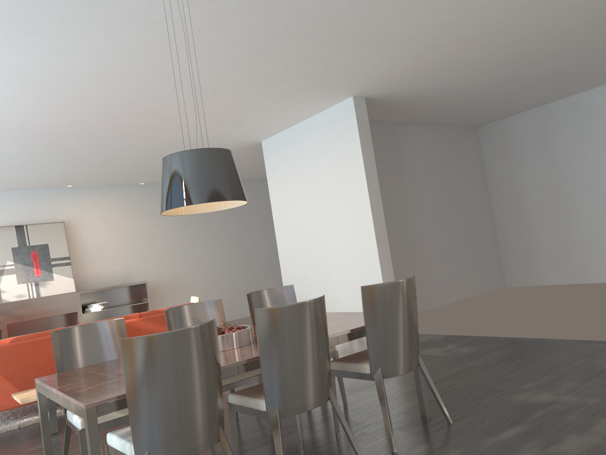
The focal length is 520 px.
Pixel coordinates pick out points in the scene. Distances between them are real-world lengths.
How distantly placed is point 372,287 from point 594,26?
4420 millimetres

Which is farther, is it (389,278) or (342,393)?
(389,278)

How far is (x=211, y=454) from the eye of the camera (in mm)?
3385

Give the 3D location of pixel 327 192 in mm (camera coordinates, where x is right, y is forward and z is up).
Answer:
(347, 7417, 433)

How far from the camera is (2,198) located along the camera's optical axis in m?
9.37

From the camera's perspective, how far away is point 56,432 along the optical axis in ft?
15.0

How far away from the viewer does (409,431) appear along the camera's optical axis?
3329 mm

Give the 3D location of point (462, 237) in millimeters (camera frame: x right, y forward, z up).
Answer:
(2886, 9498, -260)

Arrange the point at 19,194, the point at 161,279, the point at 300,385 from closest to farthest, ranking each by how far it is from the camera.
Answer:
the point at 300,385
the point at 19,194
the point at 161,279

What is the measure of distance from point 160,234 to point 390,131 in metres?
5.30

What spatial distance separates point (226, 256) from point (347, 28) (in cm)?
790

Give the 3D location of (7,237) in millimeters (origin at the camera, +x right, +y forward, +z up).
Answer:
(-5171, 9180, -261)

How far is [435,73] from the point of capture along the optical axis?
6.43m

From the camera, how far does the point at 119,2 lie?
12.1 feet

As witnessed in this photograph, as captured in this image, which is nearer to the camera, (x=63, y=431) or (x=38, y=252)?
(x=63, y=431)

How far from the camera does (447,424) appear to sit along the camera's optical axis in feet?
11.0

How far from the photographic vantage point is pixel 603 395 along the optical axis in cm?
344

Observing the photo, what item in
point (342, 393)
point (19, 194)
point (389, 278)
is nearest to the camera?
point (342, 393)

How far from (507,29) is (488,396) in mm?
3650

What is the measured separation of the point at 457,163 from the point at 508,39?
13.9 ft

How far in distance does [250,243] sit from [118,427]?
7.95 meters

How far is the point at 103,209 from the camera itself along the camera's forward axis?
10.4 metres

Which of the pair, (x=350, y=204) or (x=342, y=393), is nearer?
(x=342, y=393)
